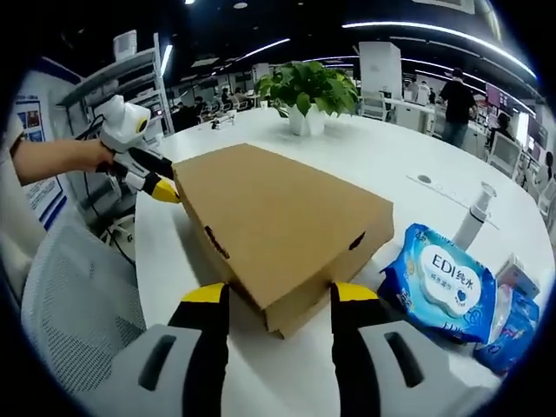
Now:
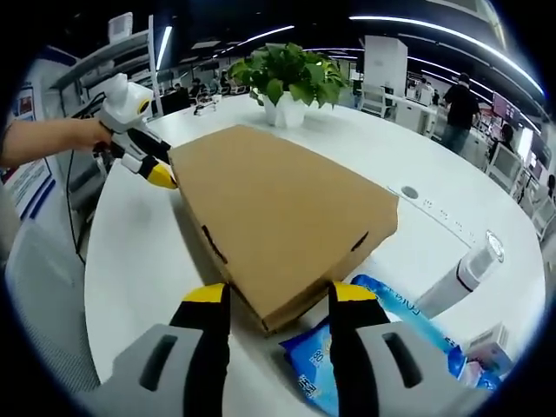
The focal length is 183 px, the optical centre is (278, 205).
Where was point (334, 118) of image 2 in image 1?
[348, 126]
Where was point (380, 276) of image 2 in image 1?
hidden
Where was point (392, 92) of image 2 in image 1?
[390, 96]
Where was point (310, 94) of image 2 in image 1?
[331, 105]
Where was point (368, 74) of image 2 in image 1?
[365, 80]
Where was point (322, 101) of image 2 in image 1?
[340, 111]
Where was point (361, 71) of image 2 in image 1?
[358, 78]
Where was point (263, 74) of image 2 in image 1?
[290, 88]
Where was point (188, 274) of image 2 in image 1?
hidden
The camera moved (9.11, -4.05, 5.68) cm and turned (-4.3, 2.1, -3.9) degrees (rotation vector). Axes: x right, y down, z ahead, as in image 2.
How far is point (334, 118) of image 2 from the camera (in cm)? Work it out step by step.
Same point in image 1: (348, 126)
Lens distortion: too large to triangulate
Estimated depth ≈ 67.8 cm
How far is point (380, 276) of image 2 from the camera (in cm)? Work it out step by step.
Same point in image 1: hidden, so can't triangulate
Estimated depth ≈ 18.0 cm
